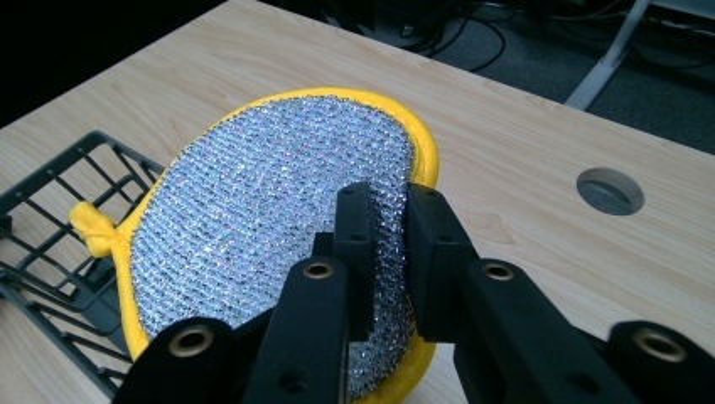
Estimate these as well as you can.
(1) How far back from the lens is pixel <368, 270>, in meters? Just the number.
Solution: 0.074
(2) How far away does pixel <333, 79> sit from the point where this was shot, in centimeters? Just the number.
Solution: 40.7
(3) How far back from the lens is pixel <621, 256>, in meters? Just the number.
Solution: 0.262
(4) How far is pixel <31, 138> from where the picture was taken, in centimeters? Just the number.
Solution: 37.5
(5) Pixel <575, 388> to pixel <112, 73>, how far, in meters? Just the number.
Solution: 0.541
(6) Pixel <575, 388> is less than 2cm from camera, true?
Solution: nope
